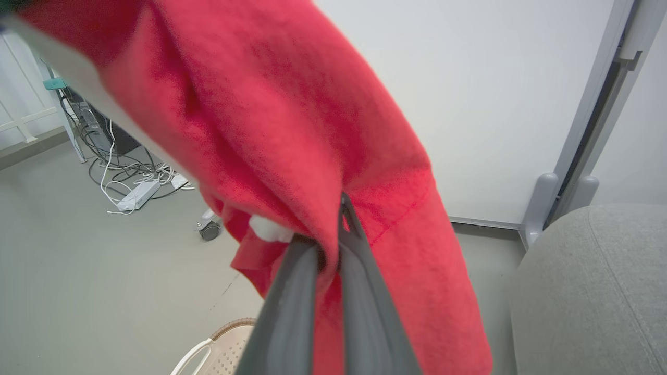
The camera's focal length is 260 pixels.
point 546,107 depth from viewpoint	49.9 cm
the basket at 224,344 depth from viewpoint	44.1 cm
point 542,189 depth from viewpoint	58.9 cm
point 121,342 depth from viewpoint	59.0 cm
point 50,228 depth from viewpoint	102.0 cm
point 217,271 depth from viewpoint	74.4 cm
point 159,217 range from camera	99.9 cm
